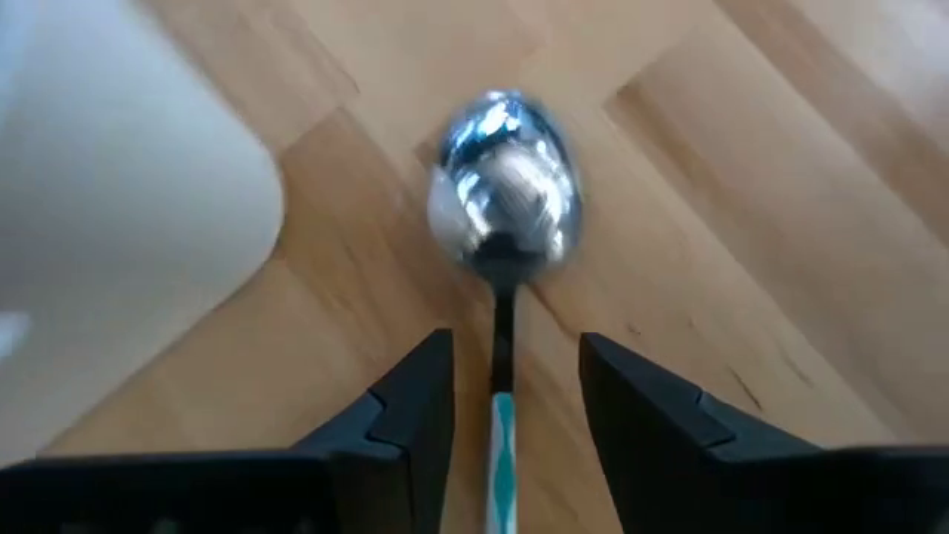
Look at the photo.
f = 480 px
sideways and up-down TCP shift to the light blue handle at <501, 473> (cm) = 0.6 left; 2.9 down
sideways and up-down TCP shift to the silver spoon at <506, 206> (cm) = 0.5 left; 2.9 up
the silver spoon at <506, 206> depth along approach from the jaw tips (cm) = 1.4
